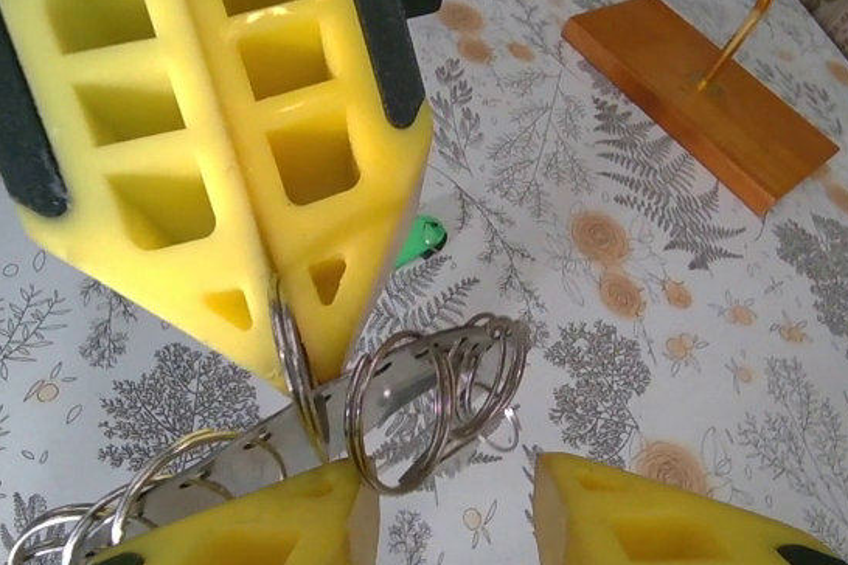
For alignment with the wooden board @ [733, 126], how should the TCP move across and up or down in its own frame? right: 0.216m; down: 0.034m
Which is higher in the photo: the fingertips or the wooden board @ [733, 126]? the wooden board @ [733, 126]
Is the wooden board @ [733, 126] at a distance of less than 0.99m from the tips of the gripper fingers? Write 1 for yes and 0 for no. 1
